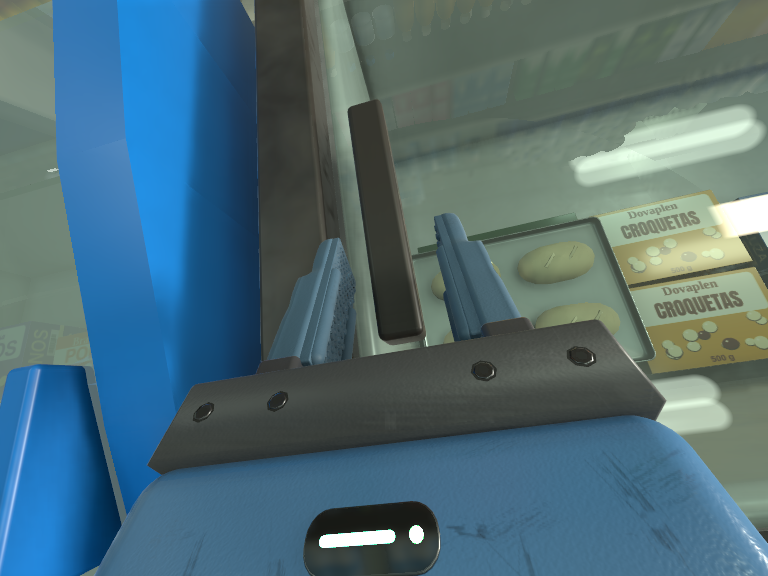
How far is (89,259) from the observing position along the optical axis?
0.619 feet

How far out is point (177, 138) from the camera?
0.23 metres

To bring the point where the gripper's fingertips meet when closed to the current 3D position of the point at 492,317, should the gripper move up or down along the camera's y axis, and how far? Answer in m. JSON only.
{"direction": "down", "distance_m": 0.026}

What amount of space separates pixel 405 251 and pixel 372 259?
1.9 centimetres

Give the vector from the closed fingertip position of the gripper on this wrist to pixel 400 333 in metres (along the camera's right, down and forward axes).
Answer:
(0.004, 0.041, 0.004)

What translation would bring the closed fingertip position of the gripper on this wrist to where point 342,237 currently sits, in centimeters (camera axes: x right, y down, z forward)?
(-3.4, -1.8, 6.8)

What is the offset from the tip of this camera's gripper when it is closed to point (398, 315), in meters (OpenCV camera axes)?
(0.004, 0.032, 0.006)

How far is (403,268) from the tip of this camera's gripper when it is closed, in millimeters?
16

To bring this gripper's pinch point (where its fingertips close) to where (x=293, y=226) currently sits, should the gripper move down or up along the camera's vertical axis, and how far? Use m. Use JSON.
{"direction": "up", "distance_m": 0.020}

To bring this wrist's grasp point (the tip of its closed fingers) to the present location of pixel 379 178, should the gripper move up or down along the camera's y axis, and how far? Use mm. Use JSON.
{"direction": "up", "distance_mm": 48}

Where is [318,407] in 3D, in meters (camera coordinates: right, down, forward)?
(-0.013, 0.024, 0.062)

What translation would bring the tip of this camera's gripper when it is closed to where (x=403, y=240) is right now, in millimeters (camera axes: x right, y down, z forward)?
(7, -8, 18)

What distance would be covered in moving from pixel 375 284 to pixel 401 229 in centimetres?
3.5

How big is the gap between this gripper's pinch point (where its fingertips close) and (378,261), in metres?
0.02

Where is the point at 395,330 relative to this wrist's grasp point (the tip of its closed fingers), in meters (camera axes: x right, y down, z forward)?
(0.002, 0.040, 0.004)

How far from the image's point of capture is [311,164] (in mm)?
201

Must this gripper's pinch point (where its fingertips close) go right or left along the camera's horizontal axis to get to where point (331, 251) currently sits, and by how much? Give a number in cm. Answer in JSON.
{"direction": "left", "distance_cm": 2.7}

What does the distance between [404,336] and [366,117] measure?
0.472ft

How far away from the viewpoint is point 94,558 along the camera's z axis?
186mm

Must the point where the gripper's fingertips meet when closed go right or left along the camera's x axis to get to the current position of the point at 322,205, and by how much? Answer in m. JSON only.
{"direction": "left", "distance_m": 0.042}
